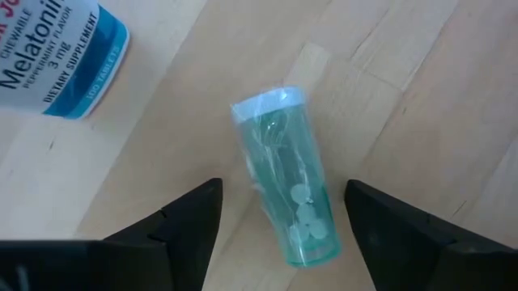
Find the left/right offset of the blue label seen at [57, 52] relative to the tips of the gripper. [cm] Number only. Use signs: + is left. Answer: 7.6
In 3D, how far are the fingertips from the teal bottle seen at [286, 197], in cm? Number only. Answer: 0.7
